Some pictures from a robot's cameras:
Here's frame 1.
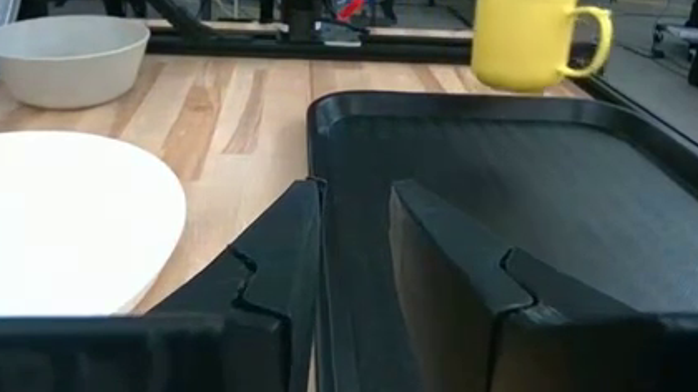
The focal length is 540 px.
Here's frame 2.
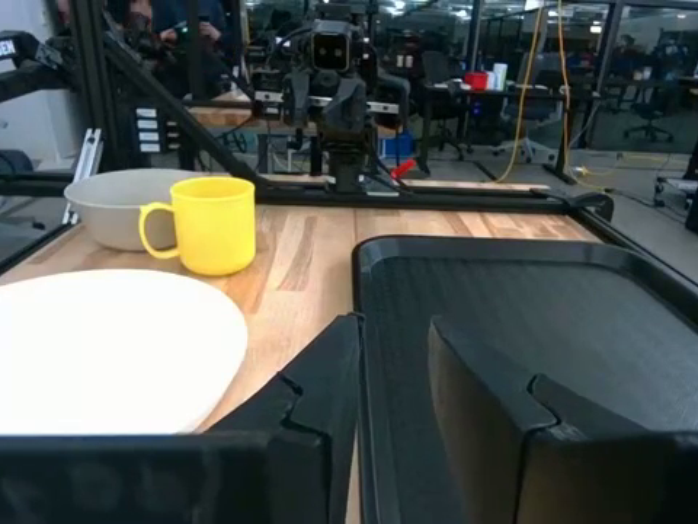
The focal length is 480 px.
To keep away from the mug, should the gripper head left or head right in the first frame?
left
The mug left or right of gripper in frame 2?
left
